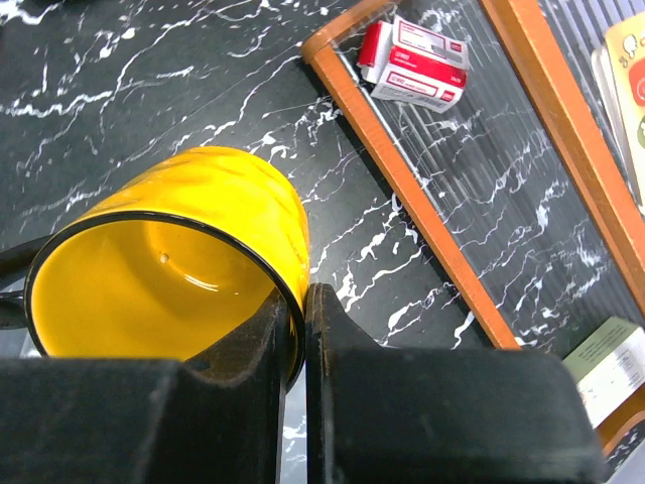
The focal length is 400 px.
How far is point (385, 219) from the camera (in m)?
0.357
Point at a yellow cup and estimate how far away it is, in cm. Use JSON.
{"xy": [177, 257], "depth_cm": 17.6}
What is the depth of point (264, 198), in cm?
14.1
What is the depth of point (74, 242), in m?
0.119
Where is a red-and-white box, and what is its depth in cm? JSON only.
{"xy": [417, 66], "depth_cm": 31.1}
